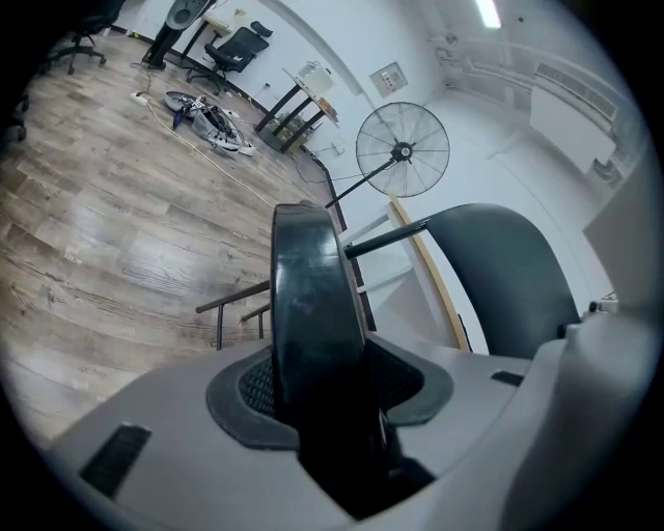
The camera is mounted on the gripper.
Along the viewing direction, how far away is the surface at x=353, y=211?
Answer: 2.26 m
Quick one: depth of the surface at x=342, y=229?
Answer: 2.24 m
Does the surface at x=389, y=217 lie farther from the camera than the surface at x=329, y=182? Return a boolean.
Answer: false
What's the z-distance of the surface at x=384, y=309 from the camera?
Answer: 1.50 m
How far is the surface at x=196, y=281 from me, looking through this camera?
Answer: 0.54 m
